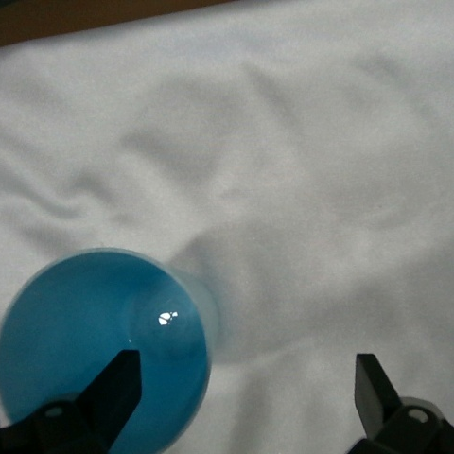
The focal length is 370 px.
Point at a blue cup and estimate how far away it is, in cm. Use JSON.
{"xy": [99, 303], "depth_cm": 18.1}
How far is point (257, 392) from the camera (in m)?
0.203
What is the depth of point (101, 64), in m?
0.218
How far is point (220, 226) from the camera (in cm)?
21.2
